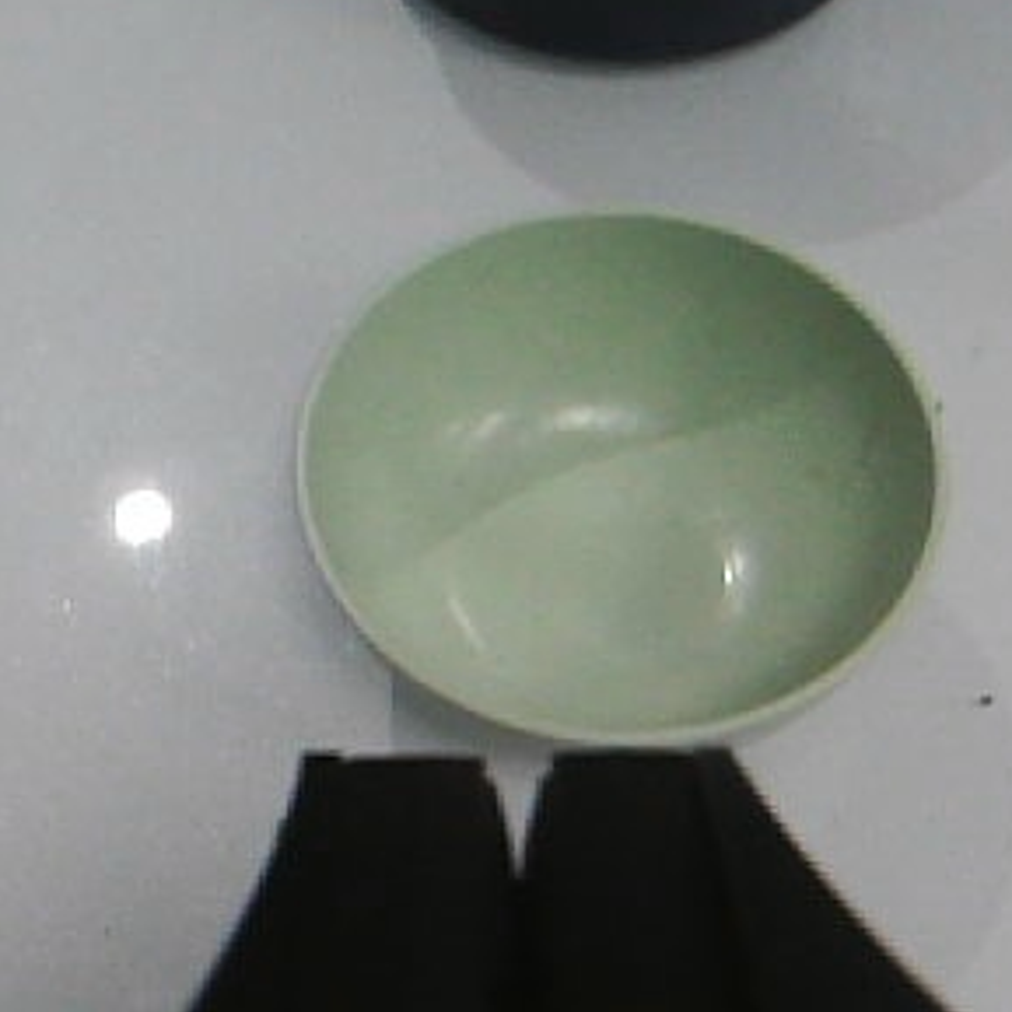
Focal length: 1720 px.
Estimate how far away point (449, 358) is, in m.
0.410
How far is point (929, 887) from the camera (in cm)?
36.4
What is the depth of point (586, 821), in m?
0.106
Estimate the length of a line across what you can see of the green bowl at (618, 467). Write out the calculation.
Physical size ≈ 13.5 cm
Opposite edges: (299, 479), (936, 479)
Size in the image = 936 - 299 = 637 px
